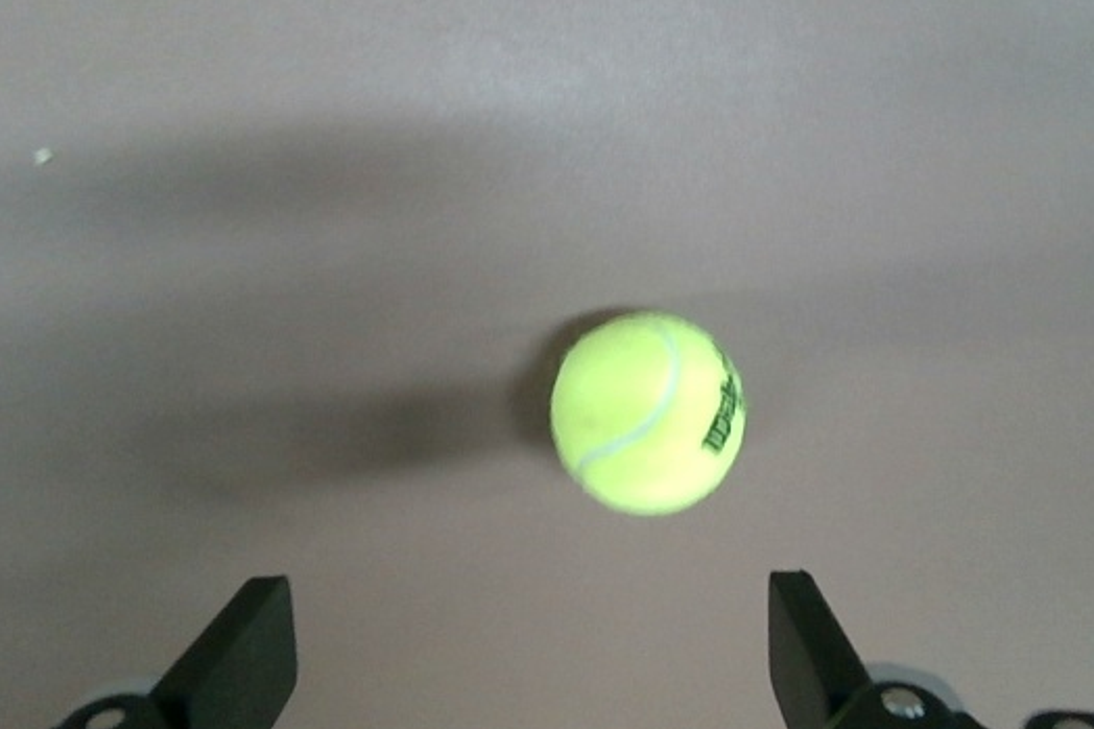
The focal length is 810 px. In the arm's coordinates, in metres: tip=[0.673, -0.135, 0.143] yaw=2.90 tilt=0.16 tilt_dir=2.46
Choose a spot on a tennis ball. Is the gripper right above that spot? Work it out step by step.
Tennis ball: pixel (648, 391)
Where the gripper would land: (494, 382)
Error right in the image ≈ 0.046 m
Error up in the image ≈ 0.010 m
Image right, in the arm's axes = (cos(yaw), sin(yaw)) = (cos(2.90), sin(2.90)) = (-0.971, 0.239)
Image up, in the arm's axes = (-sin(yaw), cos(yaw)) = (-0.239, -0.971)
Move = error right * image right + error up * image up = 0.046 * (-0.971, 0.239) + 0.010 * (-0.239, -0.971) = (-0.047, 0.001) m
Goal = tip + move = (0.673, -0.135) + (-0.047, 0.001) = (0.626, -0.134) m
Distance to move = sqrt((-0.047)^2 + 0.001^2) = 0.047 m
Lined up (within 0.02 m)? 0.047 >= 0.02, so no
